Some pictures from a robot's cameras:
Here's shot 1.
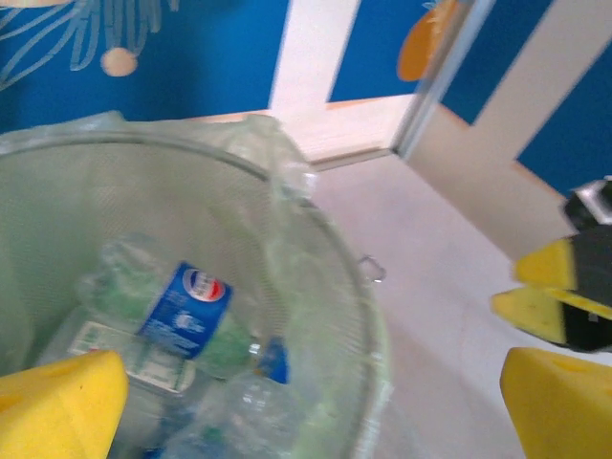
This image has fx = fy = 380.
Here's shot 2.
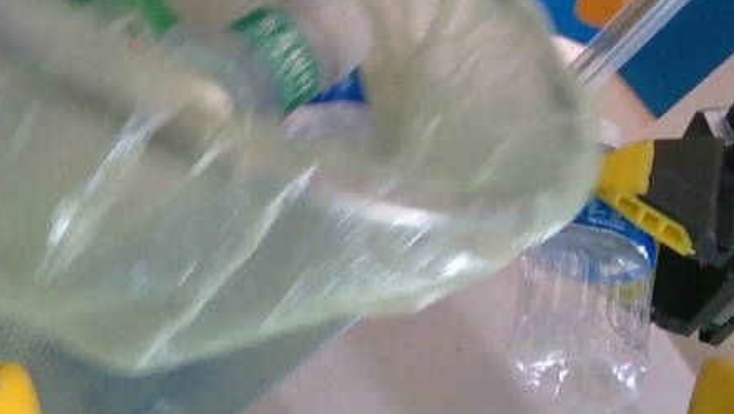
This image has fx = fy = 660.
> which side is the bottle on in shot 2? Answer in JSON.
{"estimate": "right"}
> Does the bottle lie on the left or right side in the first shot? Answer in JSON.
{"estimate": "left"}
